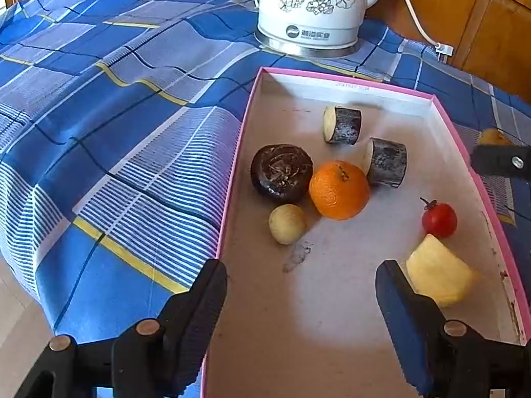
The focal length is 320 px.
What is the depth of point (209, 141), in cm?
23.8
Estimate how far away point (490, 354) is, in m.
0.063
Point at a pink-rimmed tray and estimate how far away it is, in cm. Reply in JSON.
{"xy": [303, 374], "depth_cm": 14.2}
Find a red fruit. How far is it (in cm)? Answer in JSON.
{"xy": [440, 222], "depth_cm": 20.2}
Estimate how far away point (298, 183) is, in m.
0.207
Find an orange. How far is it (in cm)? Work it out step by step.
Location: (338, 189)
Edges: (326, 163), (352, 216)
Size in the image = sqrt((352 - 326)^2 + (216 - 163)^2) = 59 px
Actual size: about 3.8 cm
Distance = focal length * actual size / size in the image = 320 * 3.8 / 59 = 20.6 cm
